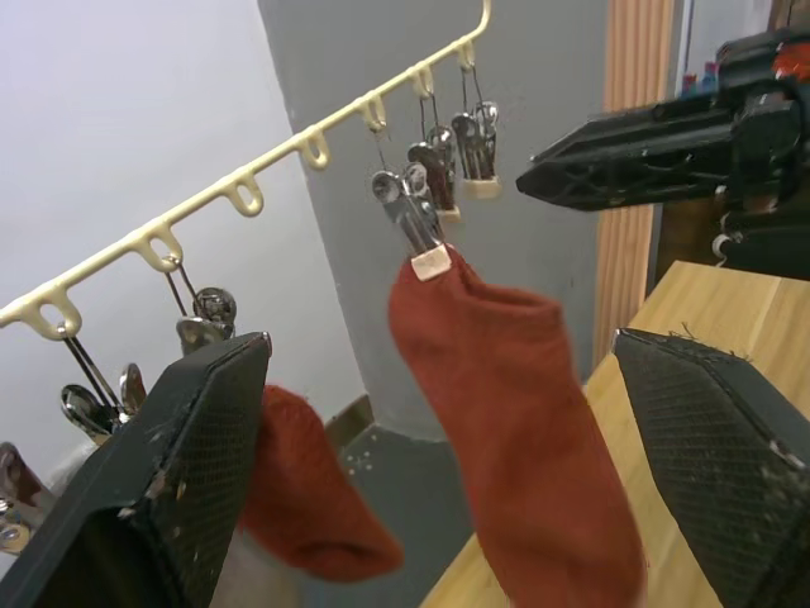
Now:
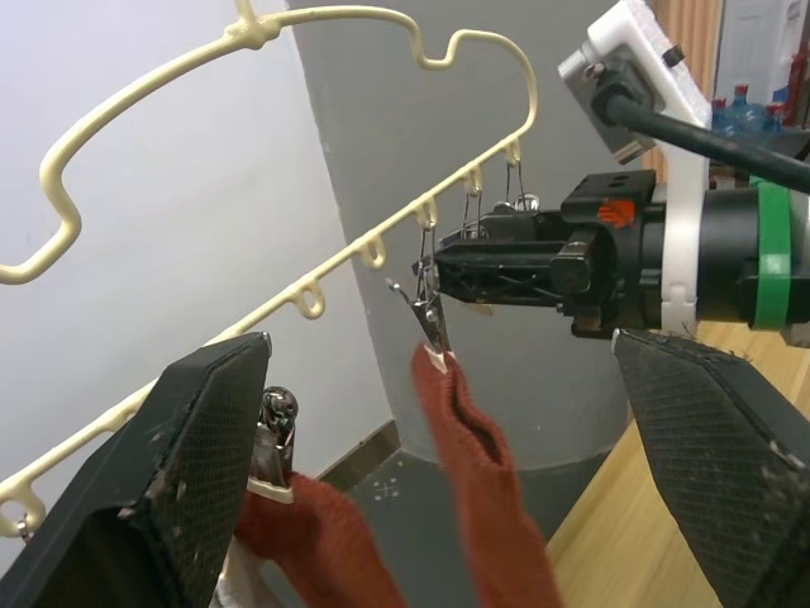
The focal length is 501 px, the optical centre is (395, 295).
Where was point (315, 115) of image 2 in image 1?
[280, 79]
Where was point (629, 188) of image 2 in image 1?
moved
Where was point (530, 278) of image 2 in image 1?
moved
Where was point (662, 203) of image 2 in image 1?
moved
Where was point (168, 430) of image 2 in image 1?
on the gripper
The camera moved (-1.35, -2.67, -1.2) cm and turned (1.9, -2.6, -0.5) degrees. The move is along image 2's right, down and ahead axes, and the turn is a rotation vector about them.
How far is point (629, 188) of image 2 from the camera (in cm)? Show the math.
Same point in image 1: it moved, so can't triangulate
Depth by eye ≈ 18.1 cm
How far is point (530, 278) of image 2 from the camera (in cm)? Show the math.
Same point in image 1: it moved, so can't triangulate
Depth by eye ≈ 18.6 cm
